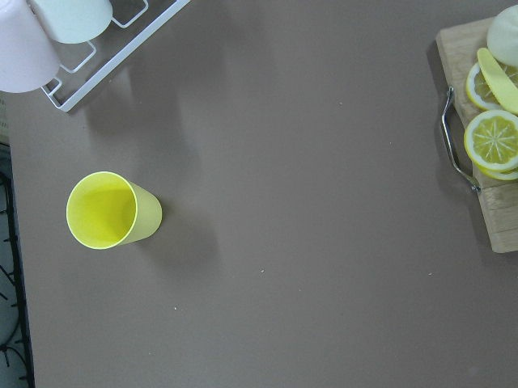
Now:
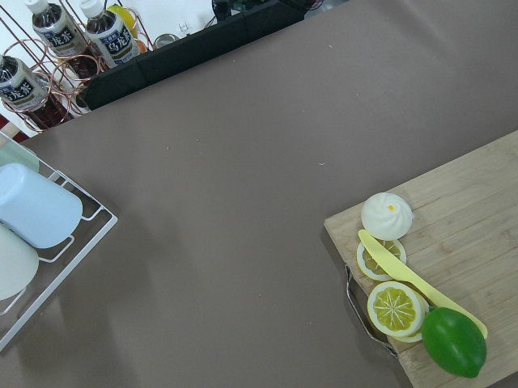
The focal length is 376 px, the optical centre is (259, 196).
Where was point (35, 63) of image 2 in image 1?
out of view
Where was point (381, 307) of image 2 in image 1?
[481, 135]
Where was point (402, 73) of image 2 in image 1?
out of view
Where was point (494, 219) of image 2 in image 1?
out of view
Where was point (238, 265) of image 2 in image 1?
[323, 67]
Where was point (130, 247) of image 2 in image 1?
[207, 28]
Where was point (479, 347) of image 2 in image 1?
out of view
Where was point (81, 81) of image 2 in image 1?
out of view
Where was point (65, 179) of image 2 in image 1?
out of view
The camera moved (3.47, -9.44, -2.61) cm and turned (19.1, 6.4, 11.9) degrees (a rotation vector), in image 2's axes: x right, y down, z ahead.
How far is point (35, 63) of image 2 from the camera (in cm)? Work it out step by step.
In image 1: out of view, so can't triangulate
Depth ≈ 70.5 cm
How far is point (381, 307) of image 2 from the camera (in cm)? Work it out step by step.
In image 1: (481, 135)
Lens distortion: small
Without the rotation = (481, 135) rotated by (-19.1, -6.4, -11.9) degrees = (421, 223)
Parallax in y = 223 − 307 = -84 px
Pixels from centre = 223 − 196 = 27 px
Depth = (focal length × move down − pixels from centre × move ahead) ÷ parallax = (376 × (-9.44) − 27 × (-2.61)) ÷ (-84) = (-3549.44 − (-70.47)) ÷ (-84) = -3478.97 ÷ (-84) = 41.4 cm
